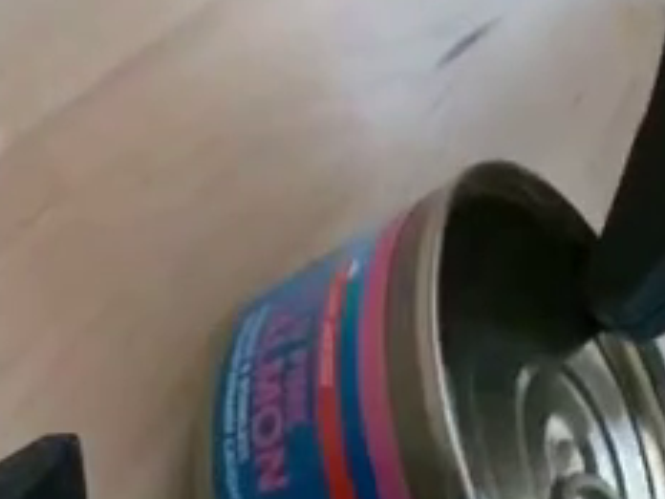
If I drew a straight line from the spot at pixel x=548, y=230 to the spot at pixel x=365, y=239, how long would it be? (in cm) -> 3.5
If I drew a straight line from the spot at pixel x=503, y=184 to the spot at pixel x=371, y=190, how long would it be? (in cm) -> 4.9
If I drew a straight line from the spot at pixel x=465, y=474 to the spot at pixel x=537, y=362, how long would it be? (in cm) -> 3.5
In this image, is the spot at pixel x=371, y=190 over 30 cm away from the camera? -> No.
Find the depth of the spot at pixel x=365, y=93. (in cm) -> 20.3
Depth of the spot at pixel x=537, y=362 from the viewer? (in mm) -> 142
